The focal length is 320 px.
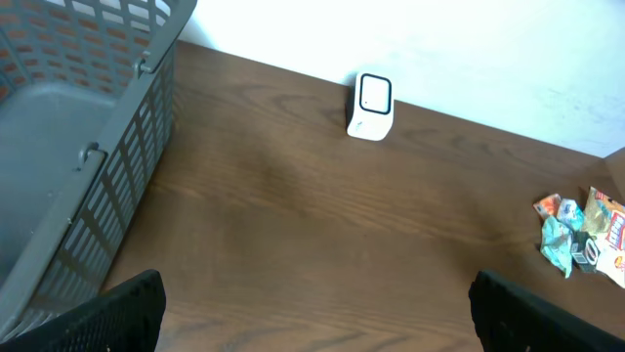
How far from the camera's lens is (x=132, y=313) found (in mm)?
84

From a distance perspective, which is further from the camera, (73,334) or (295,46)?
(295,46)

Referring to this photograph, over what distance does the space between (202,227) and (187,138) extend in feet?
0.561

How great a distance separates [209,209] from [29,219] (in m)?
0.234

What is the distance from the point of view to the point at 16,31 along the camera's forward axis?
1.408ft

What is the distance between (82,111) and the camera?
516mm

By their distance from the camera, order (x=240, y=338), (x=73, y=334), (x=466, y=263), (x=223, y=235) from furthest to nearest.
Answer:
(x=466, y=263)
(x=223, y=235)
(x=240, y=338)
(x=73, y=334)

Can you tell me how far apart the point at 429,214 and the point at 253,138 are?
0.383m

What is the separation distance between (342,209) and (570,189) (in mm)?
653

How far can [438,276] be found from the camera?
0.584 meters

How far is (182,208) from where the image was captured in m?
0.509

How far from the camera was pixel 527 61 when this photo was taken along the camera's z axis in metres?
0.666

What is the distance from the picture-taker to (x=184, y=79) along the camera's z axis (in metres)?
0.628

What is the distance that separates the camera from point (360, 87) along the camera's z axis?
651 millimetres

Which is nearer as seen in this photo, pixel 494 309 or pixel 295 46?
pixel 494 309

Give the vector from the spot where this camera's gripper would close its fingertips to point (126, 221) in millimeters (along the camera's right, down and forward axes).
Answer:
(-246, 26, 317)

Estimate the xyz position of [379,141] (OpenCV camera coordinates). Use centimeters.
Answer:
(14.2, -7.7, 70.0)

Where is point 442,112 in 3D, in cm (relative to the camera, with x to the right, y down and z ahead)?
(32.7, -16.2, 81.0)

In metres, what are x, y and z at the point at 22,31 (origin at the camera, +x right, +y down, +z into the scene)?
(-0.400, -0.198, 0.432)

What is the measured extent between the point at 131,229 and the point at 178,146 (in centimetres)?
16.1

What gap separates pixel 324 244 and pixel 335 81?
395mm

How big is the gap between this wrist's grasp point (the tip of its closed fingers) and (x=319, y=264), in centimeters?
45.0

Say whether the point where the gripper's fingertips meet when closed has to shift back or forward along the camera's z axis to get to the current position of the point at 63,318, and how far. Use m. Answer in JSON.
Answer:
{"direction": "back", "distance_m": 0.027}

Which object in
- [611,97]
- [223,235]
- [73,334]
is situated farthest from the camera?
[611,97]

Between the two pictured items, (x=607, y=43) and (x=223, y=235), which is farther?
(x=607, y=43)

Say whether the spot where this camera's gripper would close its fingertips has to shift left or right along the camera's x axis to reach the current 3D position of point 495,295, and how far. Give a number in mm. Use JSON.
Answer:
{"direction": "right", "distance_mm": 47}

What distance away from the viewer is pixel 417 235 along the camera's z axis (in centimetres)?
61.2
